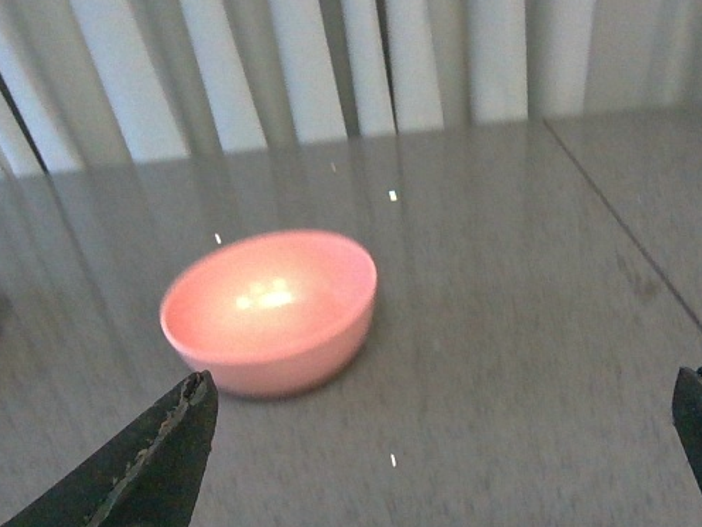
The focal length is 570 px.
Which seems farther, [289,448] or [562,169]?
[562,169]

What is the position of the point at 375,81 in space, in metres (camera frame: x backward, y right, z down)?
(-0.676, 0.030, -0.220)

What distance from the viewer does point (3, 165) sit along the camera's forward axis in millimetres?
749

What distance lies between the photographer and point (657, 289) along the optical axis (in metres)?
0.368

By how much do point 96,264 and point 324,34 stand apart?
35.9 cm

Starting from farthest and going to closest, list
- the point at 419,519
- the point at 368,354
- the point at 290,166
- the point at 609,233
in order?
the point at 290,166 > the point at 609,233 > the point at 368,354 > the point at 419,519

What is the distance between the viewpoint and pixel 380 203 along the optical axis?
1.758 ft

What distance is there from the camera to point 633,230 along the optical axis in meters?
0.433

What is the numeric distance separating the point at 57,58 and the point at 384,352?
0.594 m

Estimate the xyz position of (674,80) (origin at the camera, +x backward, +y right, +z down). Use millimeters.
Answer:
(-689, 413, -234)

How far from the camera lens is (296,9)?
0.627 m

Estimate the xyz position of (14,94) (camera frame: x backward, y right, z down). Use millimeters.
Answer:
(-709, -413, -209)

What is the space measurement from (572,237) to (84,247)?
43.8 cm

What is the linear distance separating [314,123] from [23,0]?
357mm

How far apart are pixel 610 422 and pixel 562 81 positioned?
0.516 m

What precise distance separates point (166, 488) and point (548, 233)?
414 millimetres

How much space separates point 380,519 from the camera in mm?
258

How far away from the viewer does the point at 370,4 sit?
0.621m

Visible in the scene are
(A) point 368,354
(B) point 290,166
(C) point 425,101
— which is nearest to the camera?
(A) point 368,354

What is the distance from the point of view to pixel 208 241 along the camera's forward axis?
51.4cm

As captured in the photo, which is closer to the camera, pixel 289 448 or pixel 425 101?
pixel 289 448

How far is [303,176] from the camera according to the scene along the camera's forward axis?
60.9 centimetres

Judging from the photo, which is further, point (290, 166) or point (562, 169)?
point (290, 166)
